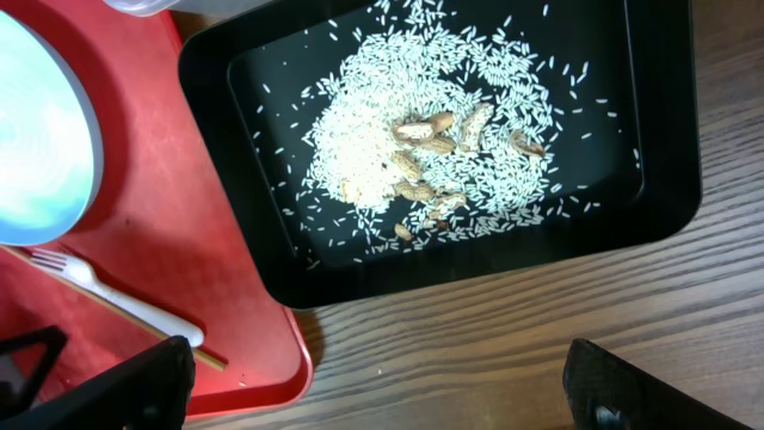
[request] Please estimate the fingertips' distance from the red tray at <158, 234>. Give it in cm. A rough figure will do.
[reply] 28 centimeters.
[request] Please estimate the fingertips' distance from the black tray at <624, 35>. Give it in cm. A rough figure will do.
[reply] 23 centimeters.
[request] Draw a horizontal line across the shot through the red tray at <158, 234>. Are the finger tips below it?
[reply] Yes.
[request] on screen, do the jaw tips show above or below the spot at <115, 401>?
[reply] Above.
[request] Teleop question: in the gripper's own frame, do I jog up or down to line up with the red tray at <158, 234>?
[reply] Down.
